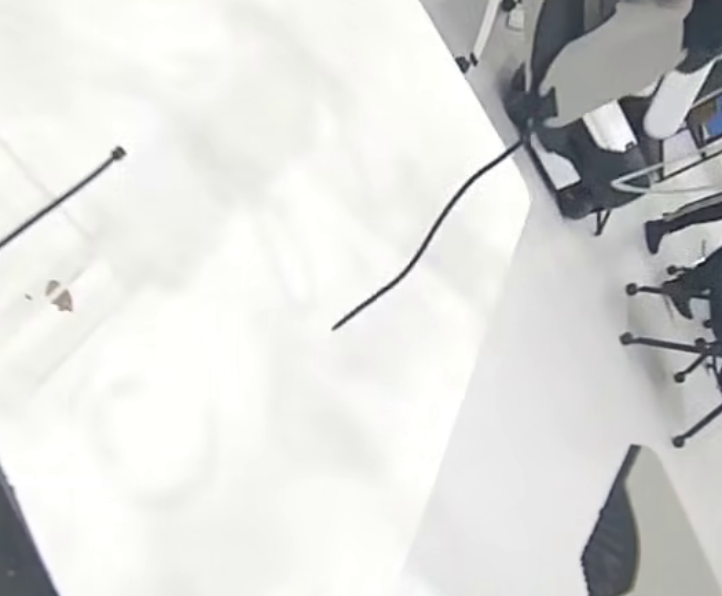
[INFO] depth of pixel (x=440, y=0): 246.0 cm
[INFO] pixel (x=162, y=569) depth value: 25.3 cm
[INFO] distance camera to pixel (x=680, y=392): 326.7 cm
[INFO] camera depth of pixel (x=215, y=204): 37.5 cm
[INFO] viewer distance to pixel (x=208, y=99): 40.6 cm
